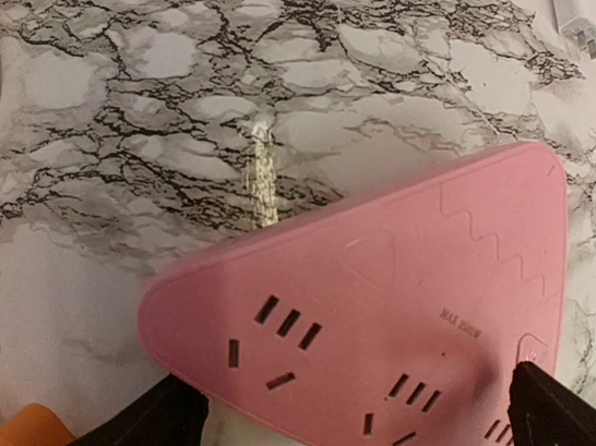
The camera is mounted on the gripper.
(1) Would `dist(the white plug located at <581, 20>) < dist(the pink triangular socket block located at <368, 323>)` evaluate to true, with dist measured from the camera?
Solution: No.
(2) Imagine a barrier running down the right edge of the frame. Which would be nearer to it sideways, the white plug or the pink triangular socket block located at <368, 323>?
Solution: The white plug.
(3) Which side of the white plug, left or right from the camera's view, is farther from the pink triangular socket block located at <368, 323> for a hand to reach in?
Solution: Right.
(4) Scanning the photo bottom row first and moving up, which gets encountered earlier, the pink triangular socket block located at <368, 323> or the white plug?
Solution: The pink triangular socket block.
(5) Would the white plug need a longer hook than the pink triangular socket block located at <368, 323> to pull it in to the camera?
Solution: Yes.
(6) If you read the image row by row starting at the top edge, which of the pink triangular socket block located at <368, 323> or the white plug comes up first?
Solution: The white plug.
